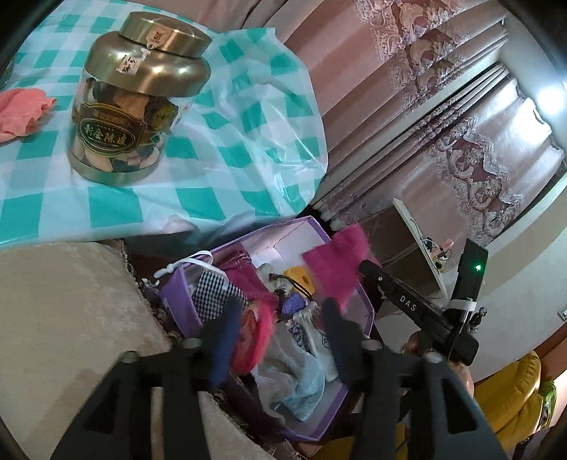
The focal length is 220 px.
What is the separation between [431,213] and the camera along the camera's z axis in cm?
142.9

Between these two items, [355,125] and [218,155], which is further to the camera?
[355,125]

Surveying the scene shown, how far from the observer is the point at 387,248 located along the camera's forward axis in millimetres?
1720

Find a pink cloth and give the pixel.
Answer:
[21, 113]

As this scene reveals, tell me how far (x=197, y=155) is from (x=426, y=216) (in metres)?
1.746

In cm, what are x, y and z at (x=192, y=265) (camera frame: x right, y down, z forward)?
(-8.3, 2.0, 19.6)

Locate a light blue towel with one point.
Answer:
(301,386)

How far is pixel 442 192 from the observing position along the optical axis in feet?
4.338

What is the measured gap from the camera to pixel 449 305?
0.489 feet

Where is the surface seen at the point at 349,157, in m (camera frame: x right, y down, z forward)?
(0.439, -0.541, 1.250)

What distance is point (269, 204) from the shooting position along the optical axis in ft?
1.175

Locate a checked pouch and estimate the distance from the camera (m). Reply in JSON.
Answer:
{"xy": [213, 290], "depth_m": 0.215}

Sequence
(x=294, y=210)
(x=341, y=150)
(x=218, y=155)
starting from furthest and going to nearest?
(x=341, y=150) > (x=294, y=210) > (x=218, y=155)

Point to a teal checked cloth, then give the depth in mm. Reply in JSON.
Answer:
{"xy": [213, 170], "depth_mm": 309}

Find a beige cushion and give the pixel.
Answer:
[71, 318]

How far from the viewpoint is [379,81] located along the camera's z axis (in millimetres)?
672

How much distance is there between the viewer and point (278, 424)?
155 mm

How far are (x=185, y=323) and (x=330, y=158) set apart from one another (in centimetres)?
115.1

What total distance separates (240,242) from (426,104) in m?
1.625

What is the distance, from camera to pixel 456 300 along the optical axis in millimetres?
145

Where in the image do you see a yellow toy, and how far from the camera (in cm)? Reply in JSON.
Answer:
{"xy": [301, 278], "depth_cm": 43.6}

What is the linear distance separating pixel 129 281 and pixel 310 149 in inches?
17.66

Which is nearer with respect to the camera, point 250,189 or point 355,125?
point 250,189
